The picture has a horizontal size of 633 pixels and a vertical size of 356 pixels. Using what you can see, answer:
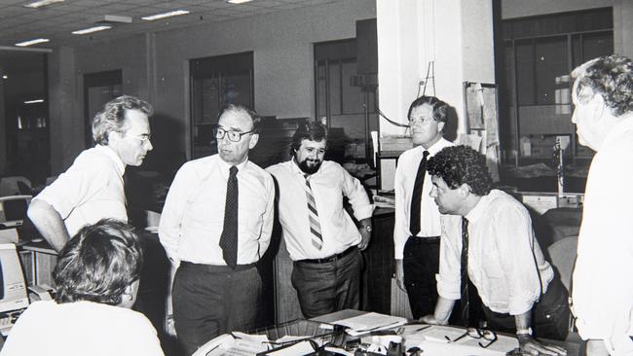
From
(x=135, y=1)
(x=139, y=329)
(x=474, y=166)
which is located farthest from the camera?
(x=135, y=1)

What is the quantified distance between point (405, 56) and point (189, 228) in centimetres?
275

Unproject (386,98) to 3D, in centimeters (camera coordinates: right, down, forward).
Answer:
(60, -69, 533)

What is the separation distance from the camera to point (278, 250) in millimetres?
4211

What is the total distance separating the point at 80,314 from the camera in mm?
1586

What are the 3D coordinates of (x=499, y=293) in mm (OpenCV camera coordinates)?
(769, 486, 2582)

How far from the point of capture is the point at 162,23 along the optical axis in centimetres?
1209

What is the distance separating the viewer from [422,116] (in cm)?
381

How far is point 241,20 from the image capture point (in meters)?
11.7

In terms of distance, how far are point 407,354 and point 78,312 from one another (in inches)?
43.1

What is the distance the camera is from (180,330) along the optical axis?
10.5 feet

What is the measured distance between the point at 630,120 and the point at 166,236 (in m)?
2.35

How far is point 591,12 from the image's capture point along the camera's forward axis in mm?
8555

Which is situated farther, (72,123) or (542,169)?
(72,123)

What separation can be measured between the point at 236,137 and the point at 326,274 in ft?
3.38

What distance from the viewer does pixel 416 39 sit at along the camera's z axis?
5.29 meters

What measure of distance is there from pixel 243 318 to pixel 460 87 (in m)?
2.84

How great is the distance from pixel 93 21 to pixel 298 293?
9529mm

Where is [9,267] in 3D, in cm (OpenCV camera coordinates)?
(-166, 48, 332)

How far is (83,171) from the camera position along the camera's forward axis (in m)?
2.85

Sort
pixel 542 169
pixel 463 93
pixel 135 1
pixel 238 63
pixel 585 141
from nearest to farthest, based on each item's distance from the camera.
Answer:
pixel 585 141 < pixel 463 93 < pixel 542 169 < pixel 135 1 < pixel 238 63

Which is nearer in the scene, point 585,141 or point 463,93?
point 585,141
